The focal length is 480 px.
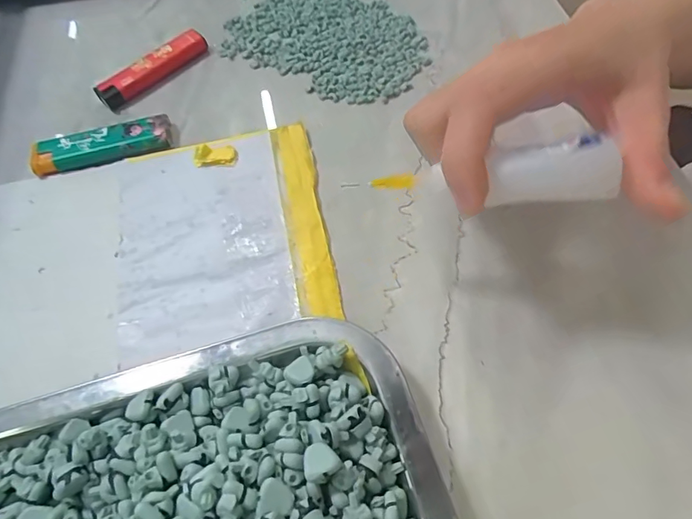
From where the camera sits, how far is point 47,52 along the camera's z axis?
0.355m

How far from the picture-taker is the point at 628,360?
21.3cm

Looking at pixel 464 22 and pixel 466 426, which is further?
pixel 464 22

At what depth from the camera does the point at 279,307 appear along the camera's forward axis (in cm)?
23.3

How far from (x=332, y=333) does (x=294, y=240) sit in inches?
2.52

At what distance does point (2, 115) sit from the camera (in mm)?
366

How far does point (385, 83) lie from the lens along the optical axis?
30.5 centimetres

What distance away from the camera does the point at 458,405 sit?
0.210 m

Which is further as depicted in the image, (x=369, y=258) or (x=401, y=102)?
(x=401, y=102)

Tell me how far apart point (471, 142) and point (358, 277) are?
96 millimetres

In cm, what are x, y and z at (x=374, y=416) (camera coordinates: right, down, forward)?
(1.1, 6.1, 18.7)

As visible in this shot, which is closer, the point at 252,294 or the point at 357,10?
the point at 252,294

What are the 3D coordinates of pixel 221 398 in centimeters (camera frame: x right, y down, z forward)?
(-5.0, 5.6, 19.2)

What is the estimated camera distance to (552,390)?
21.0 cm

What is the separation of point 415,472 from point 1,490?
16.3 centimetres

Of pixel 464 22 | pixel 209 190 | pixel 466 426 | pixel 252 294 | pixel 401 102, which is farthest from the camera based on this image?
pixel 464 22

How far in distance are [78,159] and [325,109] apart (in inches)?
5.97

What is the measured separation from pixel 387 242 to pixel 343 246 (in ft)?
0.075

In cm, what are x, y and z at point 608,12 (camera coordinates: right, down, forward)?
(11.9, -11.2, 21.6)

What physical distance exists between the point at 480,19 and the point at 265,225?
21.9 centimetres

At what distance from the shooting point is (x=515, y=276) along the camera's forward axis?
0.237m

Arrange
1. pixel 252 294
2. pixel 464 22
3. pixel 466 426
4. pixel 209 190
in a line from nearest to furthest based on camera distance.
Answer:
pixel 466 426 → pixel 252 294 → pixel 209 190 → pixel 464 22

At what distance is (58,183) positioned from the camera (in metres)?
0.285
